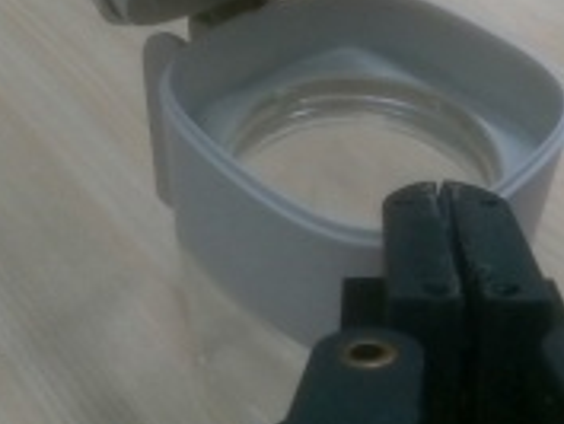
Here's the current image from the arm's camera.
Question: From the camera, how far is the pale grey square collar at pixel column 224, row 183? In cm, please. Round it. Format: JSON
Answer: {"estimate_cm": 13}

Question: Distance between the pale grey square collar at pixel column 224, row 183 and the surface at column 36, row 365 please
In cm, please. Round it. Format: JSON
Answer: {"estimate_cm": 12}

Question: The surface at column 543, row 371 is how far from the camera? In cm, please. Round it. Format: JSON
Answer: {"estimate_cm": 7}

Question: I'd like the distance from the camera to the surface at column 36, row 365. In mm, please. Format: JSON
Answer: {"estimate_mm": 217}

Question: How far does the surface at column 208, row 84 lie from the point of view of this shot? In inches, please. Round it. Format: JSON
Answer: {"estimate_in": 6}

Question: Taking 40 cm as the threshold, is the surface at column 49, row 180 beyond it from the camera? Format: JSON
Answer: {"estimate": false}

